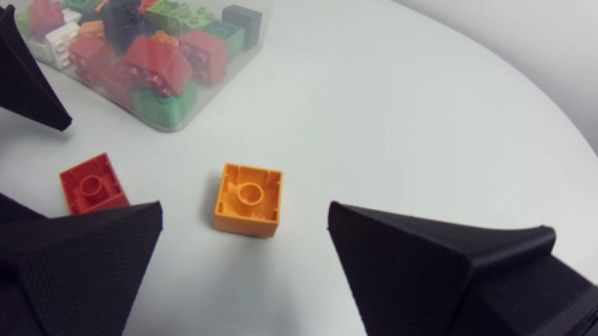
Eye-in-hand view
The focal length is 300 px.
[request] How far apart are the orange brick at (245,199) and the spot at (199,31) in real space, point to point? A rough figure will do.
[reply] Somewhere around 10 centimetres.
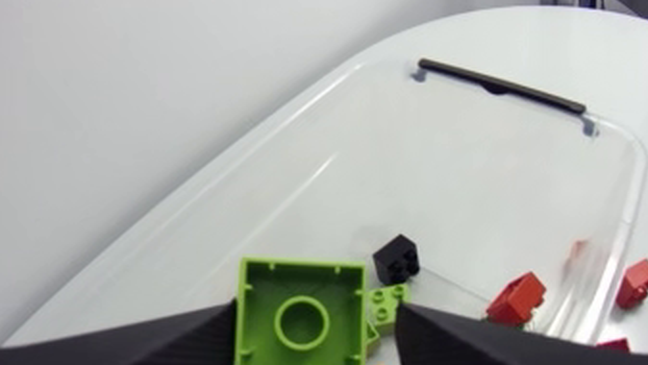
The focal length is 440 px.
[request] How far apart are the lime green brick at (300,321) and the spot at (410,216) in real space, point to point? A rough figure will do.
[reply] Somewhere around 23 centimetres.
